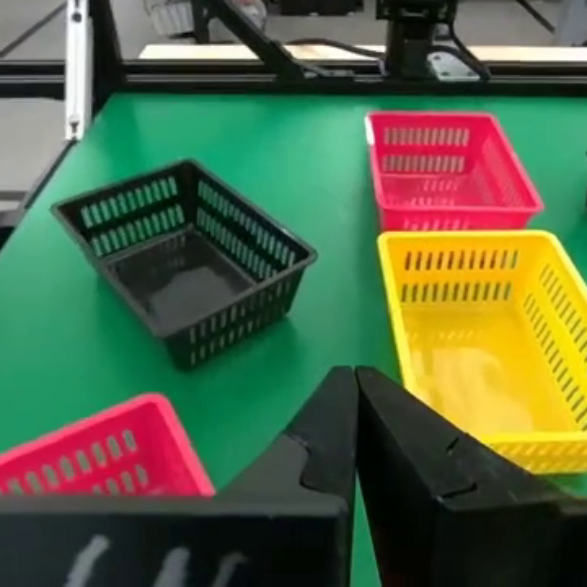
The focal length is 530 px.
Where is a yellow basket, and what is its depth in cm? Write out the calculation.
Pixel: (517, 366)
Opposite edges: (432, 232), (579, 472)
Size in the image = √((579 − 432)² + (472 − 232)²) = 281 px
True size ≈ 15.2 cm
Distance = focal length × true size / size in the image = 530 × 15.2 / 281 = 28.7 cm
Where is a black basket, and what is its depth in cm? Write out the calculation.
Pixel: (203, 263)
Opposite edges: (125, 298), (242, 199)
Size in the image = √((242 − 125)² + (298 − 199)²) = 153 px
True size ≈ 10.6 cm
Distance = focal length × true size / size in the image = 530 × 10.6 / 153 = 36.7 cm
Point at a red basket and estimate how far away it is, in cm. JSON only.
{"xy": [452, 181], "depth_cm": 46.6}
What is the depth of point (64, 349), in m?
0.329
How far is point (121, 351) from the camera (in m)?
0.328
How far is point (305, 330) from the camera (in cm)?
34.2
